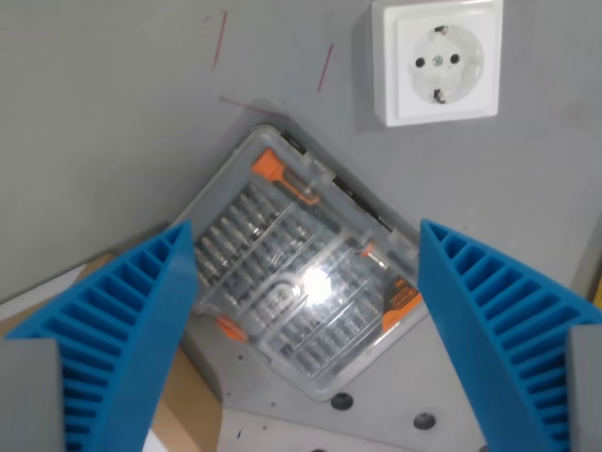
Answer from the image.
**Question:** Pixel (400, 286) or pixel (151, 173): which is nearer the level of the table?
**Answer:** Pixel (151, 173).

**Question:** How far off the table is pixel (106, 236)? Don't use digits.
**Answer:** Zero millimetres.

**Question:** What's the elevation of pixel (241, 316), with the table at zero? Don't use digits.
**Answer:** Twenty millimetres.

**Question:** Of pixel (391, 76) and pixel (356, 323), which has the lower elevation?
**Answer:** Pixel (356, 323).

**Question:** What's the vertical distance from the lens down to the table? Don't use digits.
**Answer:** Three hundred fifty-nine millimetres.

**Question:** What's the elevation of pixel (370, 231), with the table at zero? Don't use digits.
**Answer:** Seventeen millimetres.

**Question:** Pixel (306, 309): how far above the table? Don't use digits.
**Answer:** Twenty-one millimetres.

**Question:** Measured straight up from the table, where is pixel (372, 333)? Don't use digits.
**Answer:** Twenty-four millimetres.

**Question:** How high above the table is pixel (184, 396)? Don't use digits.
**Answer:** Thirty-nine millimetres.

